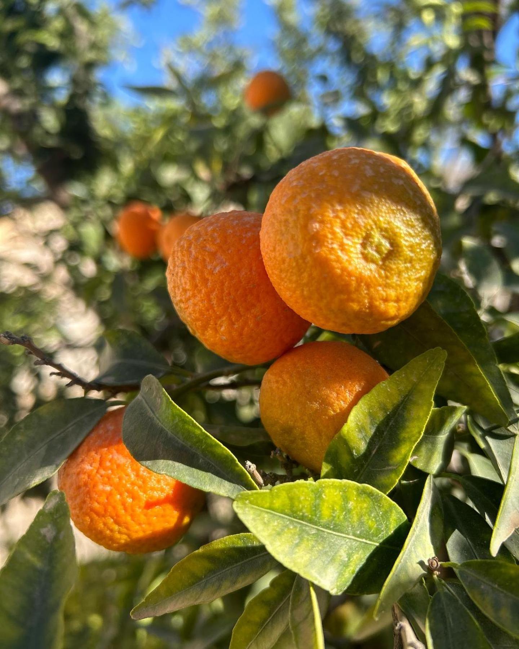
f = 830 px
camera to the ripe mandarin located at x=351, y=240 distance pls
About 26.8 centimeters.
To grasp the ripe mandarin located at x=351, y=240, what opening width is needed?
About 6.1 centimeters.
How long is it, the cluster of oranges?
About 16.8 centimeters.
